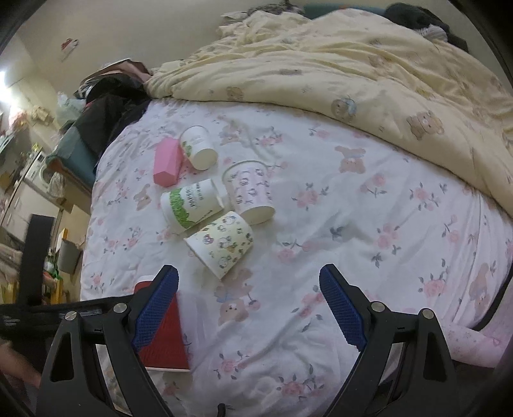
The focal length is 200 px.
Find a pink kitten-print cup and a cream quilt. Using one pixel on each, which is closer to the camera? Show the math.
Pink kitten-print cup: at (246, 180), depth ≈ 25.6 cm
Cream quilt: at (353, 67), depth ≈ 33.1 cm
Comparison: 25.6 < 33.1
Closer: pink kitten-print cup
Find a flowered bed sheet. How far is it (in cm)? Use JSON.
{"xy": [405, 230], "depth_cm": 19.0}
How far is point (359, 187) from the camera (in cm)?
24.6
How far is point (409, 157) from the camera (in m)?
0.23
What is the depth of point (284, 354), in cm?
17.6
